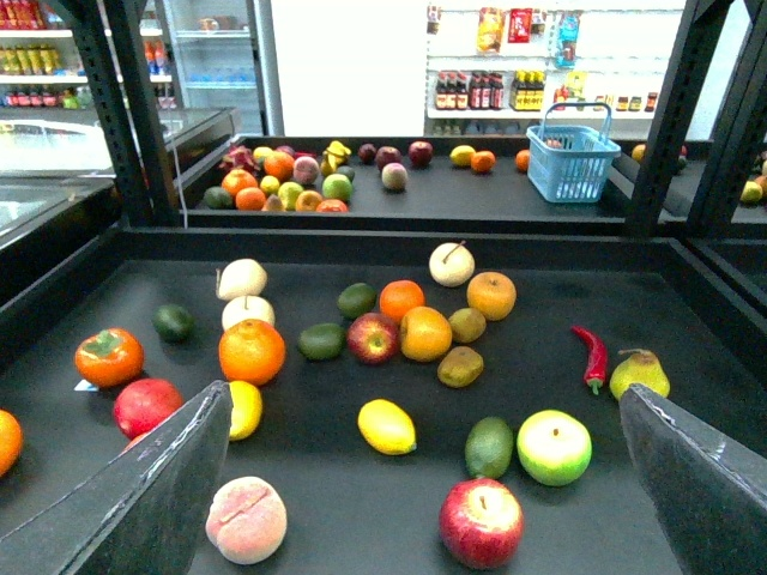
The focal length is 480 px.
(1) Is it false that the red chilli sits right of the photo's centre?
Solution: no
(2) Is the red chilli's pixel x-coordinate less than half the image width?
Solution: no
(3) A caption banner slides in from one edge of the photo. From which edge, top or bottom, must it come to cover the red chilli before the red apple at <479, 522>?
Solution: top
